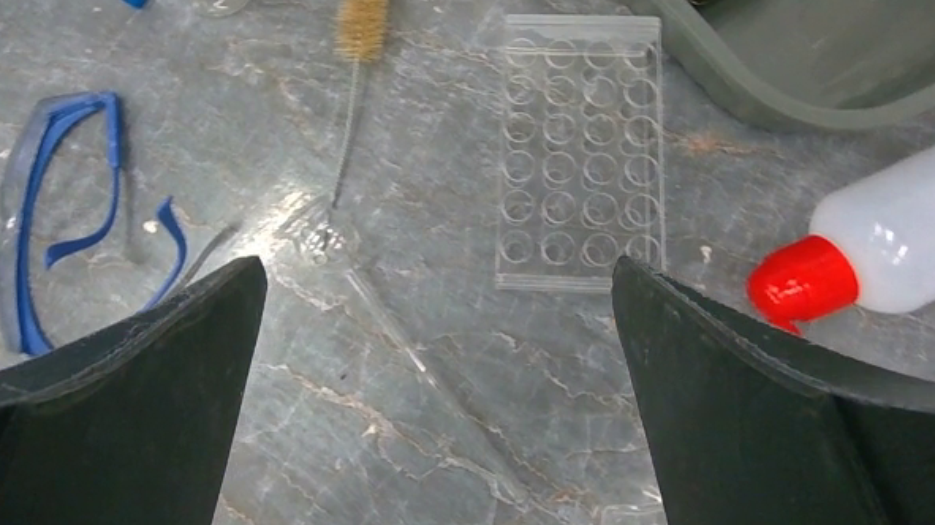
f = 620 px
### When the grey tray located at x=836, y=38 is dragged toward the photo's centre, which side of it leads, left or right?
Left

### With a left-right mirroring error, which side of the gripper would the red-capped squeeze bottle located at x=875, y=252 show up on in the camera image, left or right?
Left

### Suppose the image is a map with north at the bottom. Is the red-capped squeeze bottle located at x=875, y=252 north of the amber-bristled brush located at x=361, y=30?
Yes

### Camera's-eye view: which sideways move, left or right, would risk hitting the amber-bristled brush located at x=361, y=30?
Left

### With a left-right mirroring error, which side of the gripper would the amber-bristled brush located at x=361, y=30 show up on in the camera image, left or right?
Right

